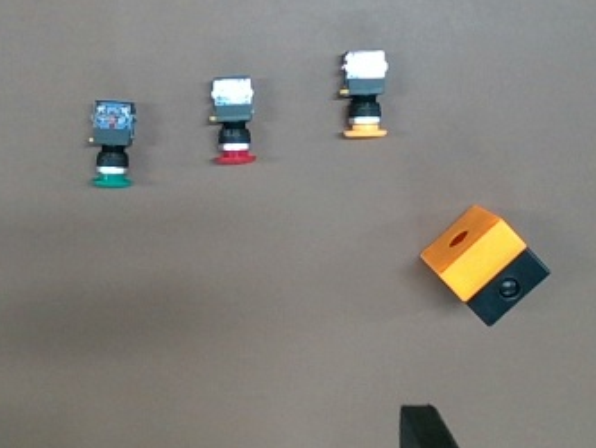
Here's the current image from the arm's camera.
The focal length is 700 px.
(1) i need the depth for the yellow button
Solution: 62.9 centimetres.
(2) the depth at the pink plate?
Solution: There isn't a pink plate in this view.
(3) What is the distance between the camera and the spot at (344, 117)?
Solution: 64.9 centimetres.
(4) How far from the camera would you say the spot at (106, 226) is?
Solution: 65.5 centimetres.
